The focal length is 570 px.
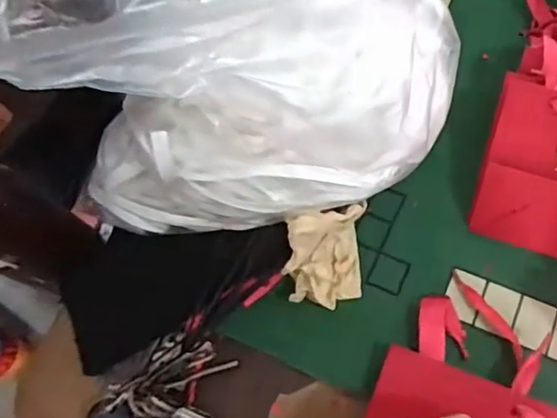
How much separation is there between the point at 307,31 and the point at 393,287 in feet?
0.749

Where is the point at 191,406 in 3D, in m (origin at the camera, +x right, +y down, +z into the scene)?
(-0.057, 0.146, 0.480)

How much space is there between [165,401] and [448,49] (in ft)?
1.098

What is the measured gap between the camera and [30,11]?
33.4 centimetres

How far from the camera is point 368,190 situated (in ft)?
1.325

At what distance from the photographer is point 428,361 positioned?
43.5 cm

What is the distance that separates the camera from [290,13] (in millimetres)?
352

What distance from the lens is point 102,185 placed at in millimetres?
487

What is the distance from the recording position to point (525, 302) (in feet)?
1.474

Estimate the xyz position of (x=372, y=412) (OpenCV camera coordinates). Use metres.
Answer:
(0.073, 0.149, 0.433)

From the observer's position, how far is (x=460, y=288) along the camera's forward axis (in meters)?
0.463

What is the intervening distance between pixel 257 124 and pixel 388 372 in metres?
0.216

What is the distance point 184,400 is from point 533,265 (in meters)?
0.295

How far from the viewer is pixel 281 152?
0.381 metres

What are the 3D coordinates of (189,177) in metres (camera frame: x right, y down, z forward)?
(-0.054, -0.023, 0.411)

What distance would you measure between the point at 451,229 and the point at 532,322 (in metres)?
0.104

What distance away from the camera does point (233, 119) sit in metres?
0.367
